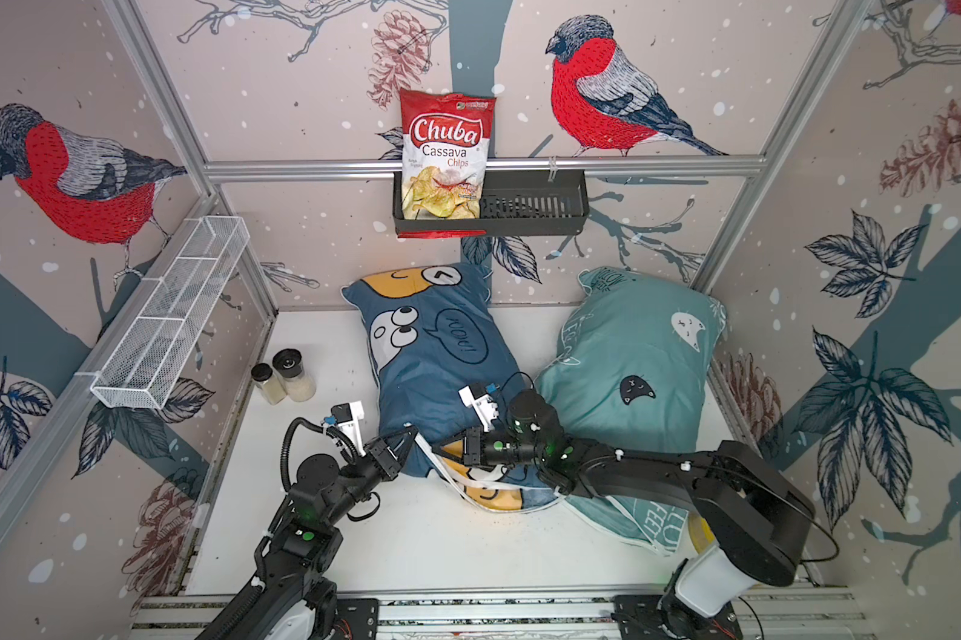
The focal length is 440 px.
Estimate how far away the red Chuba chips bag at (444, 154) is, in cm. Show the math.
Opposite edges: (401, 154), (487, 154)
True size: about 17.1 cm
Apparent size = 487 - 401 = 86 px
Depth = focal length * true size / apparent size = 440 * 17.1 / 86 = 87.5 cm
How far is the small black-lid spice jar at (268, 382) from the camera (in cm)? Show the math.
Opposite edges: (255, 363), (282, 400)
True size: about 10.7 cm
Apparent size = sqrt((282 - 255)^2 + (400 - 363)^2) = 46 px
Depth = focal length * true size / apparent size = 440 * 10.7 / 46 = 102.3 cm
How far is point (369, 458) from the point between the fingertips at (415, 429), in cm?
10.3
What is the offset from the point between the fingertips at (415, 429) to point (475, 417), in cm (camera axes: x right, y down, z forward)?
10.4, -2.5, -2.4
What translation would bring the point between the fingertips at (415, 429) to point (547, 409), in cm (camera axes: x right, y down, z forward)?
20.6, -5.3, -12.0
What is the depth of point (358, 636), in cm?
72.8
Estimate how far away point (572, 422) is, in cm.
86.8
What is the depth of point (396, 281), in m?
1.10
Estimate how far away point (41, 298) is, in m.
0.60
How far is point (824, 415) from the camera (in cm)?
81.3
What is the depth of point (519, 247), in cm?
115.7
